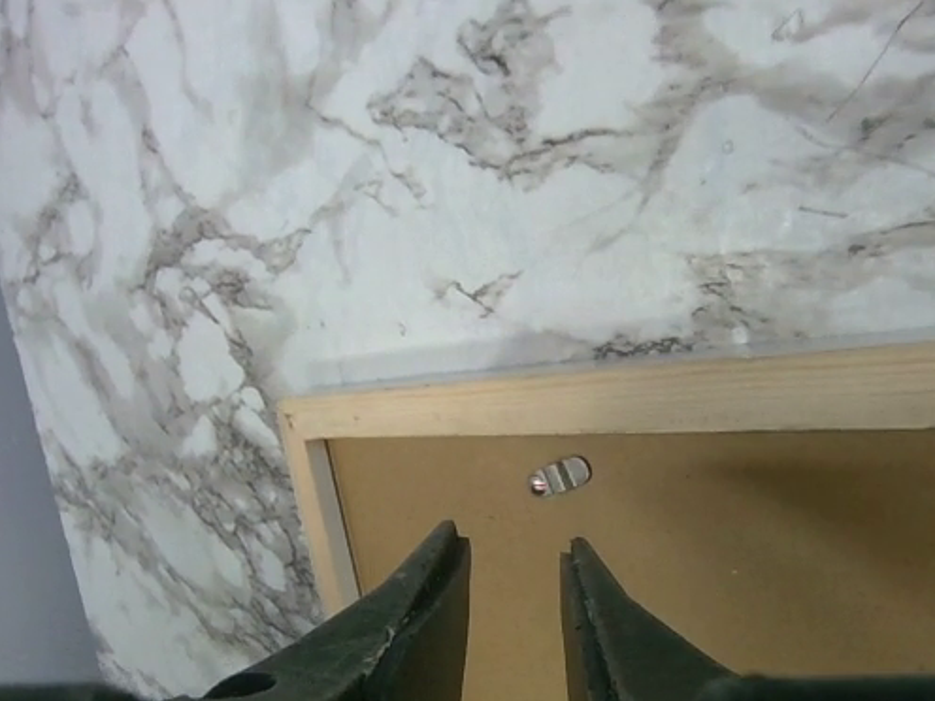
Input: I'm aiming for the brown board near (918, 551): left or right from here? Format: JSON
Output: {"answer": "right"}
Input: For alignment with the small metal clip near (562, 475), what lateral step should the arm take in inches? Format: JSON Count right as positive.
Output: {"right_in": 0.5}
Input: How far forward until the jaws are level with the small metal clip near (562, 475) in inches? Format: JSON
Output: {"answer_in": 1.6}
